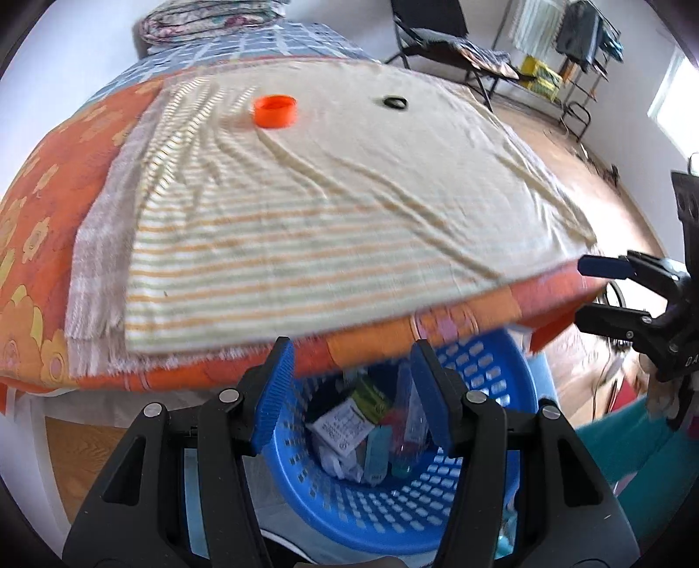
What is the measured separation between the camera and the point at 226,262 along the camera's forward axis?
0.164 meters

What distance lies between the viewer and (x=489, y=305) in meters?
0.190

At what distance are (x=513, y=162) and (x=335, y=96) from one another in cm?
26.7

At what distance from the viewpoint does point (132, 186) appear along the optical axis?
183mm

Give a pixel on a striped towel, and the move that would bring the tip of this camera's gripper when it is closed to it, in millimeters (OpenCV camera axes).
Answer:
(305, 209), offset (-33, -84, 64)

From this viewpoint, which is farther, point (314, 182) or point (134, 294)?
point (314, 182)

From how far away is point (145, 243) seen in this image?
5.96 inches

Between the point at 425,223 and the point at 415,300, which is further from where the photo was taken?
the point at 425,223

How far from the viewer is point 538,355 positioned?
1.646 feet

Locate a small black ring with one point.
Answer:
(395, 103)

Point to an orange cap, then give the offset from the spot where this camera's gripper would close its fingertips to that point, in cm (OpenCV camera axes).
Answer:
[276,111], offset (-7.5, -20.0, 9.7)

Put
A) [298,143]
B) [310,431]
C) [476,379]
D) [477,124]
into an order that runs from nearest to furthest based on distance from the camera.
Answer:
1. [298,143]
2. [476,379]
3. [310,431]
4. [477,124]

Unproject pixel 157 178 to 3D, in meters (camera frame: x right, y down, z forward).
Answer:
(-0.170, -0.085, 0.182)

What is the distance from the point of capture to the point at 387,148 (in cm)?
25.6

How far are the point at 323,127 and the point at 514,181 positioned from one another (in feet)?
0.807

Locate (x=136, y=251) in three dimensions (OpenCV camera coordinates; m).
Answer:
(-0.152, -0.017, 0.145)

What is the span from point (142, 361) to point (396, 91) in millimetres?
473

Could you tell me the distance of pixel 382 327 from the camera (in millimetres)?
165

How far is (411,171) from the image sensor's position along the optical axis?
0.241m

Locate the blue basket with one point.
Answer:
(416, 537)

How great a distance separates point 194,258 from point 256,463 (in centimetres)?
36.0
